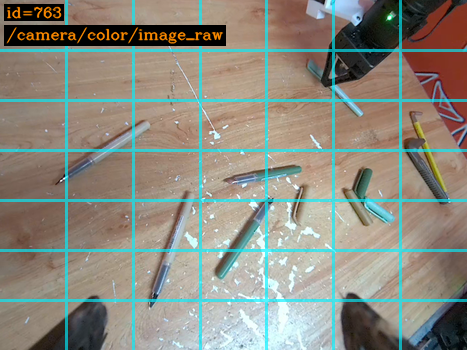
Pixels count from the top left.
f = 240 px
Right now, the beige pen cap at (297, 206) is 27.5cm from the gripper tips.
